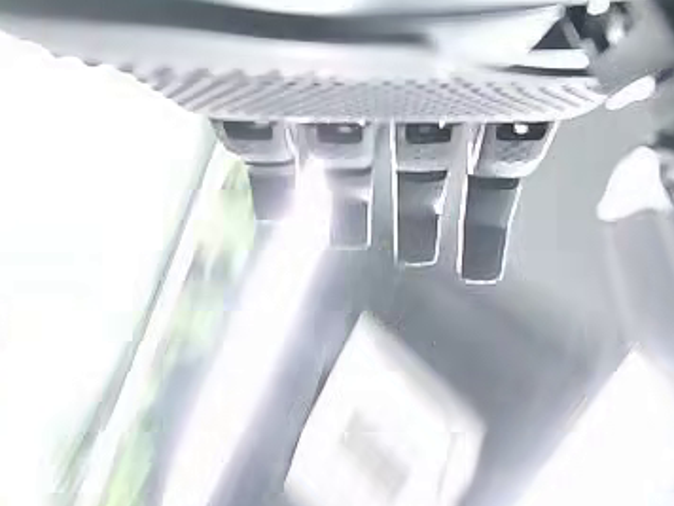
distance from camera to the surface at (x=237, y=14): 56 mm
the surface at (x=256, y=108) depth estimate: 87 mm
3D dist the surface at (x=443, y=72) to the surface at (x=237, y=14): 23 mm
